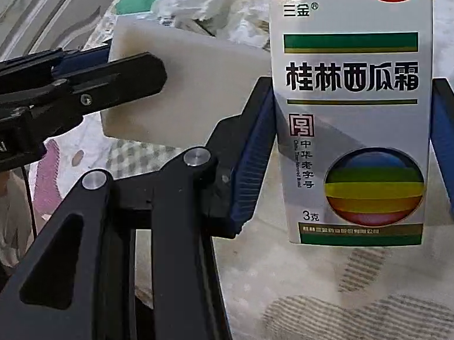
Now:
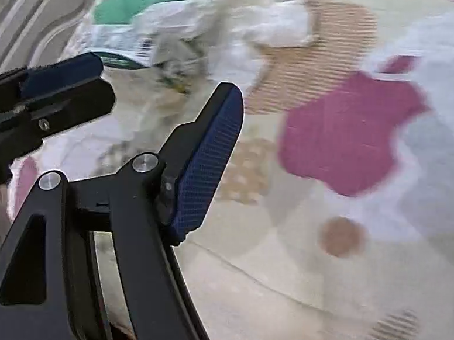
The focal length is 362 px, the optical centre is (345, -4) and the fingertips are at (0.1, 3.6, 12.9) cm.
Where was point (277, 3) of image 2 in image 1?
out of view
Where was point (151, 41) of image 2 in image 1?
[170, 22]
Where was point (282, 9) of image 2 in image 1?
out of view
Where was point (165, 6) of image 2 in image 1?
out of view
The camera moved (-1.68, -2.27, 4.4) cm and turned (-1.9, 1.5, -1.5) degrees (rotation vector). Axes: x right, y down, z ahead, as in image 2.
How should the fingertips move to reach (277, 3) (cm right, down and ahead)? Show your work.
Same point in image 1: out of view, so can't triangulate
Estimated depth ~ 24.4 cm
Right of the camera = (x - centre x) * depth / focal length = (277 - 345) * 24.4 / 362 = -4.6 cm
Down from the camera = (y - centre y) * depth / focal length = (3 - (-4)) * 24.4 / 362 = 0.5 cm
Offset = (right, down, depth) - fingertips = (-4.6, 0.5, 24.4) - (0.1, 3.6, 12.9) = (-4.7, -3.1, 11.5) cm
If I closed now, would that point be between the fingertips? no
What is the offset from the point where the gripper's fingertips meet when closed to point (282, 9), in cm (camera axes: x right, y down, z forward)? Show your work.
Same point in image 1: out of view, so can't triangulate
Estimated depth ~ 23.7 cm
Right of the camera = (x - centre x) * depth / focal length = (282 - 345) * 23.7 / 362 = -4.1 cm
Down from the camera = (y - centre y) * depth / focal length = (9 - (-4)) * 23.7 / 362 = 0.9 cm
Offset = (right, down, depth) - fingertips = (-4.1, 0.9, 23.7) - (0.1, 3.6, 12.9) = (-4.2, -2.7, 10.8) cm
If I closed now, would that point be between the fingertips? no
